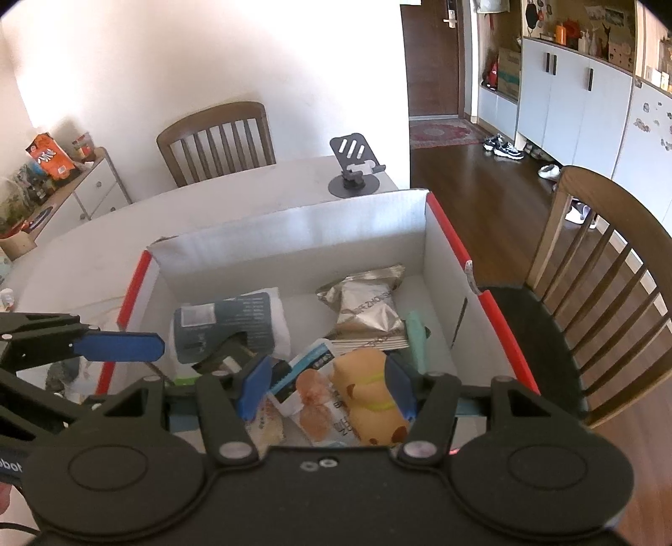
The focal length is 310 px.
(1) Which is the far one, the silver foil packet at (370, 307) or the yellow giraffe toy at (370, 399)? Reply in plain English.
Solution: Of the silver foil packet at (370, 307) and the yellow giraffe toy at (370, 399), the one sitting further away is the silver foil packet.
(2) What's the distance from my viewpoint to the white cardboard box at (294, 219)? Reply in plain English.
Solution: From the viewpoint of this photo, the white cardboard box at (294, 219) is 27.1 cm away.
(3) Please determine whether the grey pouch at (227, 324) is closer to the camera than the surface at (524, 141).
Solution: yes
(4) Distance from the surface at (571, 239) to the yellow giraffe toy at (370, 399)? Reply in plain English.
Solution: The distance from the yellow giraffe toy at (370, 399) to the surface at (571, 239) is 177.5 cm.
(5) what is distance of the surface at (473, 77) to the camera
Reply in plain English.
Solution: Measured from the camera, the surface at (473, 77) is 213.3 cm away.
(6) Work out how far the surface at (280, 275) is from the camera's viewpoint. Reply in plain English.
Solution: Looking through the camera, the surface at (280, 275) is about 31.6 cm away.
